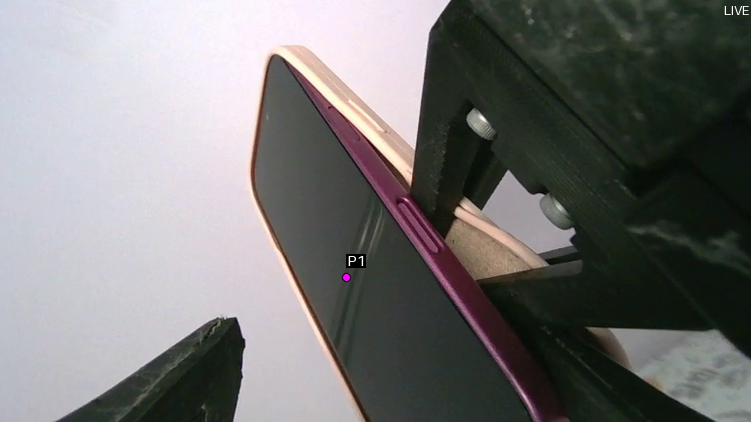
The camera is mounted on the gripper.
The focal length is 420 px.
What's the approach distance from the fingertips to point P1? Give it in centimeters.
3.3 cm

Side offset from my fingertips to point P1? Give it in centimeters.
left: 1.0 cm

